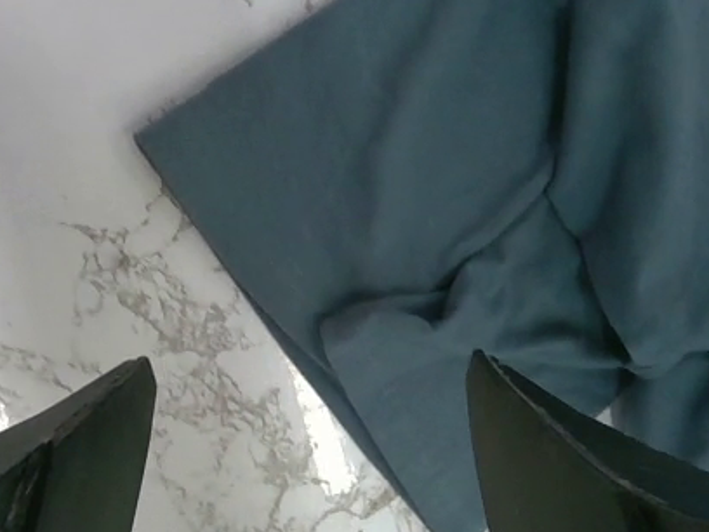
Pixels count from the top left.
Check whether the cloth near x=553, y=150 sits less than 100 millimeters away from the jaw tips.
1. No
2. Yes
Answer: 1
